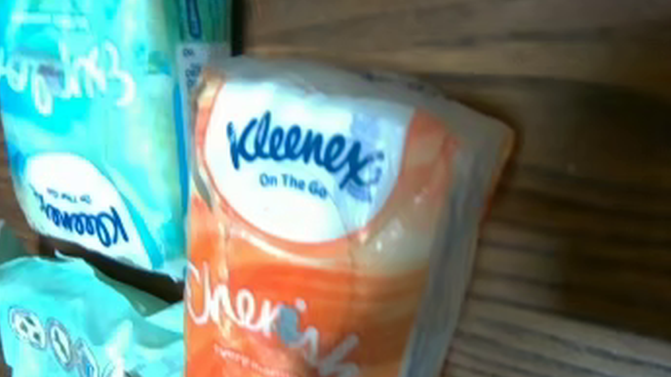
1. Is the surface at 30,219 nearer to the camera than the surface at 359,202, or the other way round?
the surface at 359,202
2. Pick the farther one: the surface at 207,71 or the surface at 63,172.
the surface at 63,172
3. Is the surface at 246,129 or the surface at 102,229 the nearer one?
the surface at 246,129
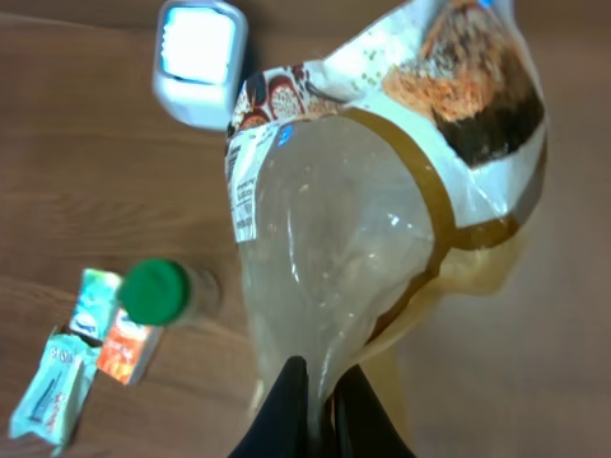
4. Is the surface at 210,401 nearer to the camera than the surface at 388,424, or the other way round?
the surface at 388,424
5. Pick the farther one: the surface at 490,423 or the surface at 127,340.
the surface at 127,340
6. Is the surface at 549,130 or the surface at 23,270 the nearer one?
the surface at 549,130
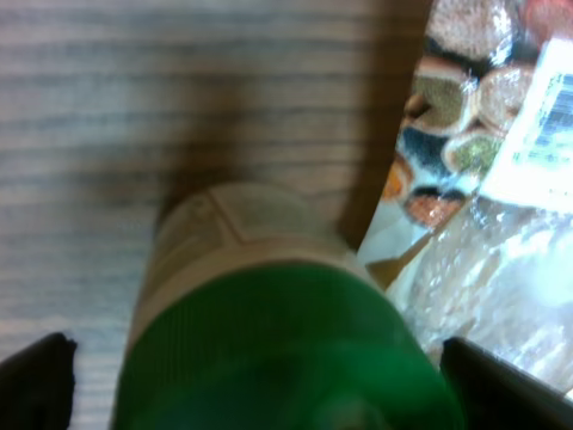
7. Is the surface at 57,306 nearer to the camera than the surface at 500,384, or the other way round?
the surface at 500,384
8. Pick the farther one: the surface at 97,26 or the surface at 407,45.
the surface at 407,45
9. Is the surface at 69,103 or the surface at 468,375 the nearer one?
the surface at 468,375
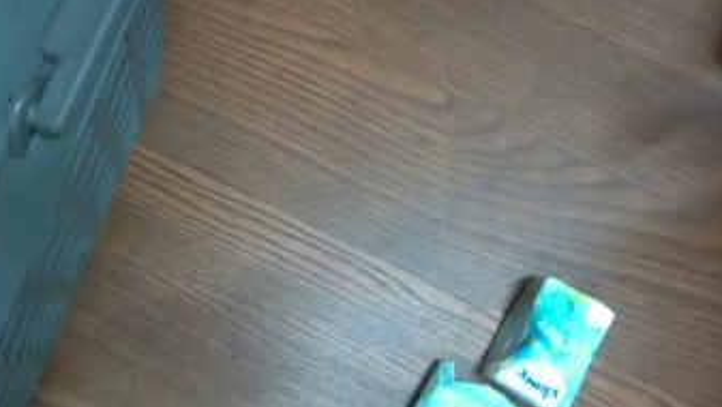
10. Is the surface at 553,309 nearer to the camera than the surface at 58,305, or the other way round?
the surface at 58,305
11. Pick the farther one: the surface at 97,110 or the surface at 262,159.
the surface at 262,159
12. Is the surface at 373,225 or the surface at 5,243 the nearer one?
the surface at 5,243
